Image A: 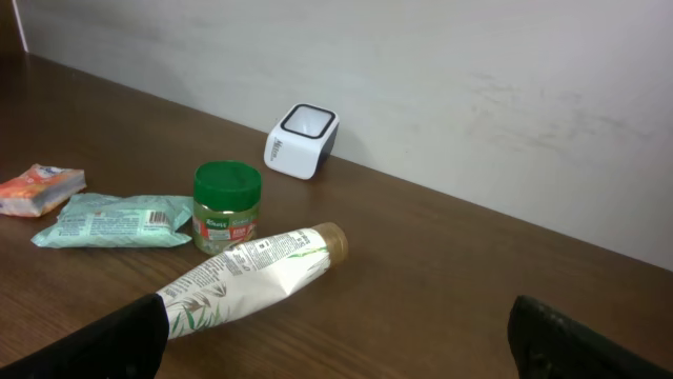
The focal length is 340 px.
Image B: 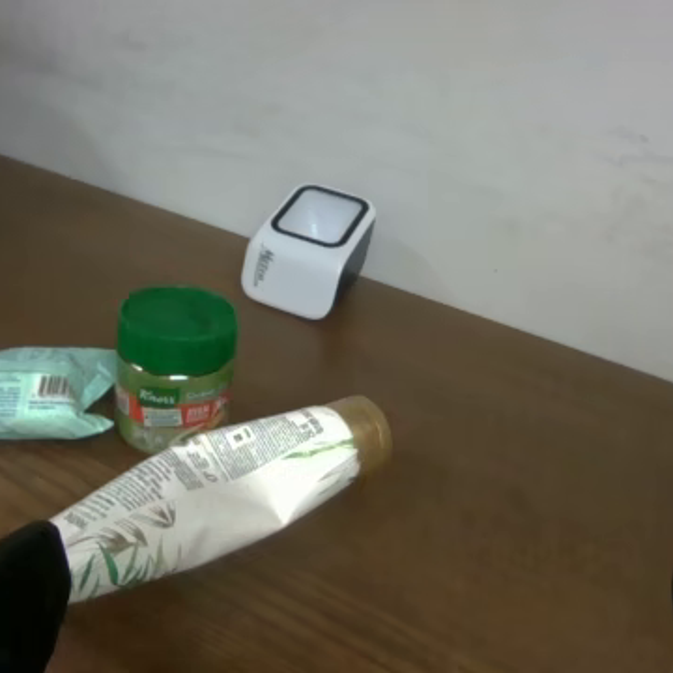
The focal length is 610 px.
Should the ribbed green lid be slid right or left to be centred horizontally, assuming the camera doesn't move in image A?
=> right
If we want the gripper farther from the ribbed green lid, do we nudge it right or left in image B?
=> right
